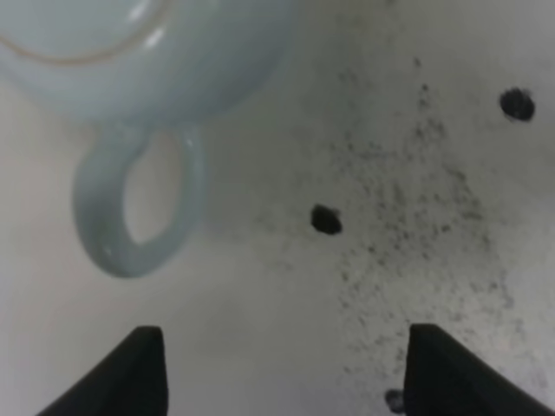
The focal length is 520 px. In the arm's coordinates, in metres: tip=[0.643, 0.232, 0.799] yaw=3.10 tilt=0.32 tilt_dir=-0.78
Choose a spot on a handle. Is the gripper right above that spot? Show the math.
Handle: pixel (110, 247)
Where the gripper would land: (326, 280)
Error right in the image ≈ -0.074 m
Error up in the image ≈ 0.007 m
Image right, in the arm's axes = (cos(yaw), sin(yaw)) = (cos(3.10), sin(3.10)) = (-0.999, 0.042)
Image up, in the arm's axes = (-sin(yaw), cos(yaw)) = (-0.042, -0.999)
Move = error right × image right + error up × image up = -0.074 × (-0.999, 0.042) + 0.007 × (-0.042, -0.999) = (0.074, -0.010) m
New position = tip + move = (0.643, 0.232) + (0.074, -0.010) = (0.717, 0.222) m
Length of the move = √(0.074² + (-0.010)²) = 0.075 m
Lined up (within 0.02 m)? 0.075 ≥ 0.02, so no
